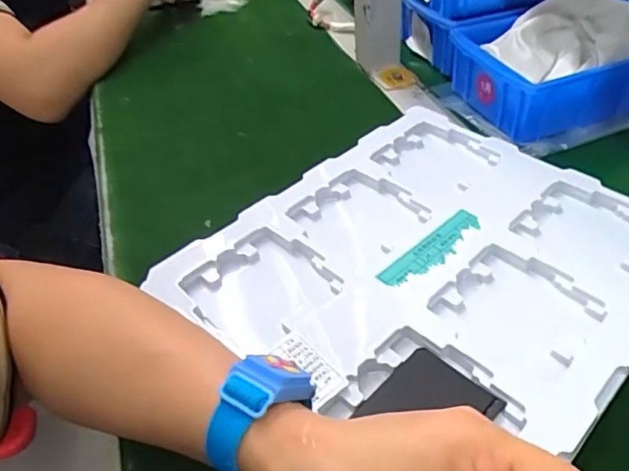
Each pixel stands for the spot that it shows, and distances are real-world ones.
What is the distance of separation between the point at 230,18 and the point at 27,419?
90.1cm

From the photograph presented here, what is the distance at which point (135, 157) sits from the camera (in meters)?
0.520

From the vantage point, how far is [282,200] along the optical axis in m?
0.425

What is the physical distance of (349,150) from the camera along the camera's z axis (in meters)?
0.471

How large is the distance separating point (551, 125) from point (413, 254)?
21.9cm

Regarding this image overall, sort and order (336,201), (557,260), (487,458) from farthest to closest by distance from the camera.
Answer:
(336,201) → (557,260) → (487,458)

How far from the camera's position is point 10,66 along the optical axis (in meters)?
0.602

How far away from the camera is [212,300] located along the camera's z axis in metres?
0.374

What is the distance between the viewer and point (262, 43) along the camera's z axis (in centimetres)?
69.9

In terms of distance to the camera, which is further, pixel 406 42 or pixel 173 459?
pixel 406 42

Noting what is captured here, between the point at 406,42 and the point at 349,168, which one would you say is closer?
the point at 349,168

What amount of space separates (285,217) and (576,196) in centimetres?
23.9

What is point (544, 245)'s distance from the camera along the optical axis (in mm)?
384

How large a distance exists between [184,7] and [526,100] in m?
0.559

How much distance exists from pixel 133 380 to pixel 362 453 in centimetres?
12.4

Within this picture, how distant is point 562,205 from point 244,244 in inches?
10.07

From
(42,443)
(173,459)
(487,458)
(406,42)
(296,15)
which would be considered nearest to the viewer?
(487,458)

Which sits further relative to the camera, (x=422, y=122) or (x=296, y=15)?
(x=296, y=15)

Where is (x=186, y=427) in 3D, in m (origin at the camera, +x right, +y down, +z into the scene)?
(-0.061, 0.093, 0.250)

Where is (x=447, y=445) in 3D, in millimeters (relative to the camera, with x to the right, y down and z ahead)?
(48, 76, 182)

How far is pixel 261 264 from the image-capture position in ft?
1.291

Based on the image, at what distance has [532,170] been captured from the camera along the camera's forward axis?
1.419ft

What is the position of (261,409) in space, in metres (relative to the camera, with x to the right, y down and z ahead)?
(-0.022, 0.072, 0.214)
